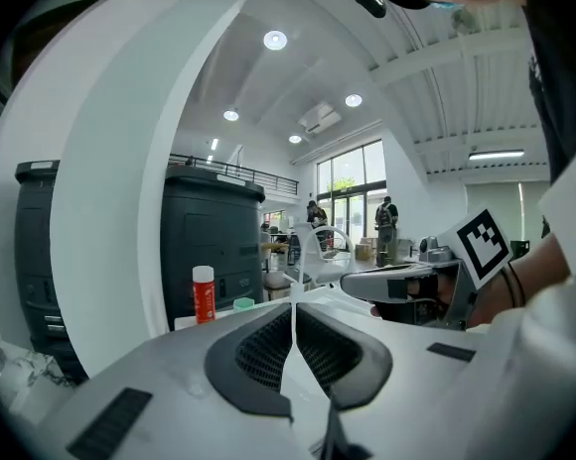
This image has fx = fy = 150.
The camera is separated from the spot at pixel (286,159) by 22.7 feet.
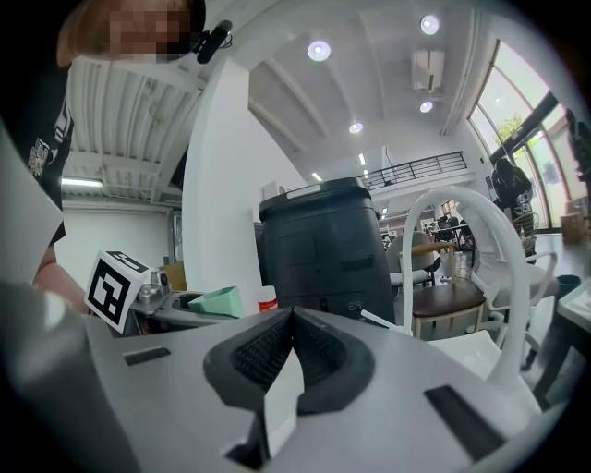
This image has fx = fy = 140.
The camera is separated from the spot at pixel (236,270) by 1.5 feet.
